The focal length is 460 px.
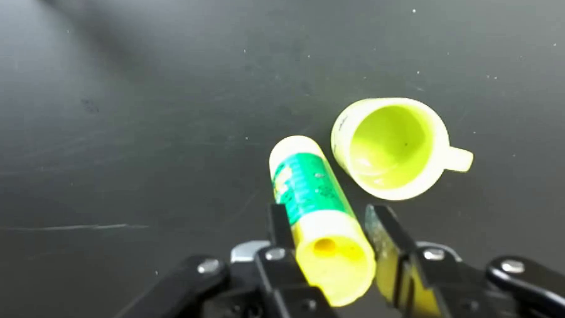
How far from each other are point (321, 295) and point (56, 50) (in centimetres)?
45.9

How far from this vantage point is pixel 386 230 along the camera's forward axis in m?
0.150

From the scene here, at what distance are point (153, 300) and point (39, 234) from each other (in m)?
0.460

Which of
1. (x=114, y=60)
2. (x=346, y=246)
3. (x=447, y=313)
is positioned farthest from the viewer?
(x=114, y=60)

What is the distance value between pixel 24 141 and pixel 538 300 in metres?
0.498

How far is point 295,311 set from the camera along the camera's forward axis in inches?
3.71

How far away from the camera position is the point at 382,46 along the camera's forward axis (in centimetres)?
48.0

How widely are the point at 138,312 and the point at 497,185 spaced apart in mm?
486

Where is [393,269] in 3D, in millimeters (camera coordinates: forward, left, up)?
(142, -34, -34)

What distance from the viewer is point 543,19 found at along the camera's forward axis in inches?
19.07

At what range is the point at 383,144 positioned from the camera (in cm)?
48.7

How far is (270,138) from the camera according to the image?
1.602 feet

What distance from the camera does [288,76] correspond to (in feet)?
1.576

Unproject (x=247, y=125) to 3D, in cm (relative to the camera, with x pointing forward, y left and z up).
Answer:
(48.5, 3.7, 3.5)

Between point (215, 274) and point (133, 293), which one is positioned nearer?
point (215, 274)

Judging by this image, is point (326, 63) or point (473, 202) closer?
point (326, 63)

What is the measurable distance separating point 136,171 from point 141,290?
0.138 meters

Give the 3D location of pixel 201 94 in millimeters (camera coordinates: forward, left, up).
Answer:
(478, 85, 67)

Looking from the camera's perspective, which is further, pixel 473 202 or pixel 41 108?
pixel 473 202

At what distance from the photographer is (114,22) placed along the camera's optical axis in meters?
0.464

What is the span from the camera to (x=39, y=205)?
48.6 cm

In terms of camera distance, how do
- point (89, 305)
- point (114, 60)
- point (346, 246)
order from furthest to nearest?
point (89, 305) > point (114, 60) > point (346, 246)

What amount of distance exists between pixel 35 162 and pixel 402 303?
1.500 feet
